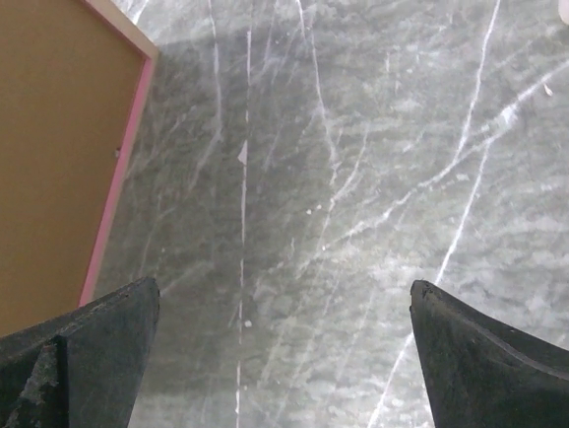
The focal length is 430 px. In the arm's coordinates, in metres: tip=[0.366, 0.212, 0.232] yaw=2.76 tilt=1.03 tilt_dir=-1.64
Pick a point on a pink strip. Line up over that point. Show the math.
Pink strip: at (142, 101)
Spot straight below the gripper: (417, 277)
Gap right in the image: about -0.280 m
Gap up in the image: about 0.185 m
Image right, in the arm's axes = (cos(yaw), sin(yaw)) = (cos(2.76), sin(2.76)) = (-0.928, 0.372)
Image up, in the arm's axes = (-sin(yaw), cos(yaw)) = (-0.372, -0.928)
Move = gap right * image right + gap up * image up = -0.280 * (-0.928, 0.372) + 0.185 * (-0.372, -0.928) = (0.191, -0.276) m
Target = tip + move = (0.366, 0.212) + (0.191, -0.276) = (0.557, -0.064) m
Distance to move = sqrt(0.191^2 + (-0.276)^2) = 0.336 m
Lined up already (within 0.02 m)? 0.336 >= 0.02, so no
